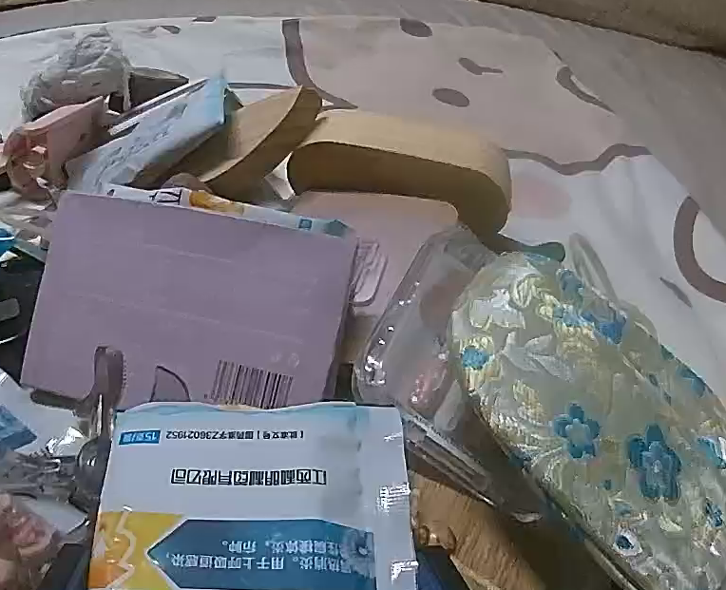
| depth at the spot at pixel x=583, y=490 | 133 millimeters |
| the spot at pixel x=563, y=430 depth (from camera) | 143 millimeters |
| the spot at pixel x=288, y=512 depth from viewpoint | 103 millimeters |
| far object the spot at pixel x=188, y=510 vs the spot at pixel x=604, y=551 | The spot at pixel x=604, y=551 |
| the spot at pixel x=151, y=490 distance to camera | 103 millimeters |
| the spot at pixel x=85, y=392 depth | 162 millimeters |
